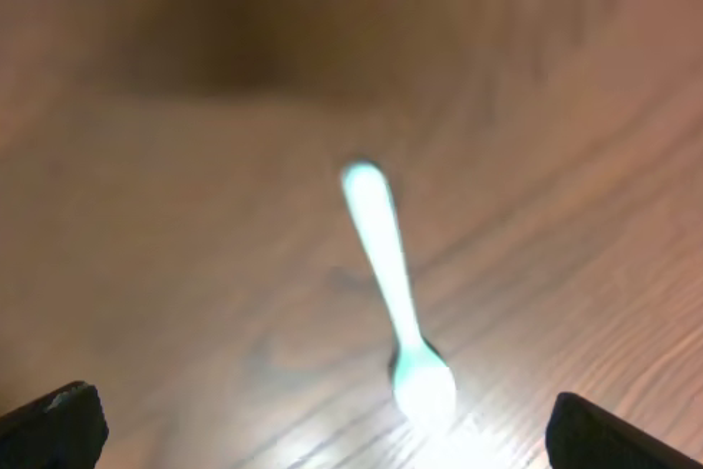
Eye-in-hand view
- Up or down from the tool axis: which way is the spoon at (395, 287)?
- It's down.
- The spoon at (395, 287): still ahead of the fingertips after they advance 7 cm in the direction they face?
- yes
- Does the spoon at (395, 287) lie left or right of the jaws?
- Pretty sure it's right.
